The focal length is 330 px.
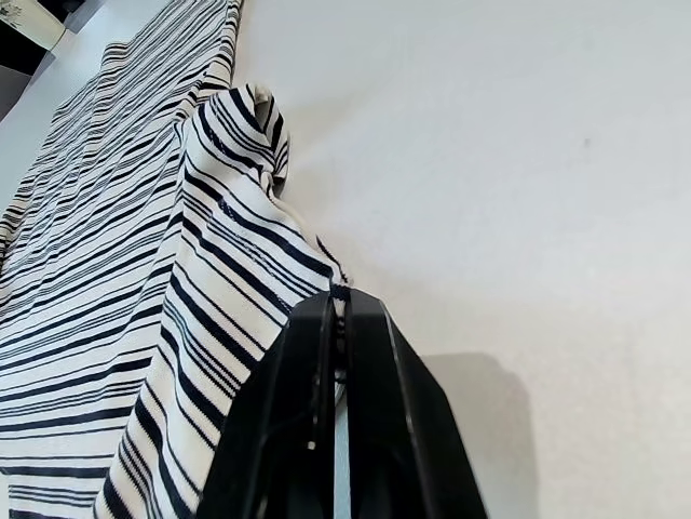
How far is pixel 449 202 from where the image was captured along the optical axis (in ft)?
0.388

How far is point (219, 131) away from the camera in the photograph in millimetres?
168

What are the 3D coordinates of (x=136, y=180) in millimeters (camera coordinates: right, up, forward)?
(-152, 71, 240)

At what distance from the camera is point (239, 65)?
0.228 meters

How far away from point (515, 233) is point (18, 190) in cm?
56.5

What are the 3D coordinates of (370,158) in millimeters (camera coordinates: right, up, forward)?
(11, 51, 141)

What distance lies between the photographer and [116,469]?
0.146 m

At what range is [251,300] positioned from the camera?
0.449ft

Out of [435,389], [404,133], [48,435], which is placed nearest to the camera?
[435,389]

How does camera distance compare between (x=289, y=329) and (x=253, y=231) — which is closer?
(x=289, y=329)

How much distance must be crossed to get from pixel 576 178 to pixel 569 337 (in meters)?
0.050

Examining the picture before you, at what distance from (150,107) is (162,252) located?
0.550 ft

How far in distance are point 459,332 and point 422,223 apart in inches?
1.65

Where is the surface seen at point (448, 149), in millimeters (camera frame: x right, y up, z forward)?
(40, 49, 126)

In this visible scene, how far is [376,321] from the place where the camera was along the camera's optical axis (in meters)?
0.081

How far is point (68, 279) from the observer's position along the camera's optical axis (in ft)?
0.800

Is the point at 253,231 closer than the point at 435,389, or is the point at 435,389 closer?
the point at 435,389

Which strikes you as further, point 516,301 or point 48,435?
point 48,435

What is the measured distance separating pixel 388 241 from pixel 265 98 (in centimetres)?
10.1

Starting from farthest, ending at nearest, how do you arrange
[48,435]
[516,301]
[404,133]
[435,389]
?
[48,435] > [404,133] > [516,301] > [435,389]

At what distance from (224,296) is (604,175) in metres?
0.144

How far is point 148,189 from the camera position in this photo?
0.734 feet

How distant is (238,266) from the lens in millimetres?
146
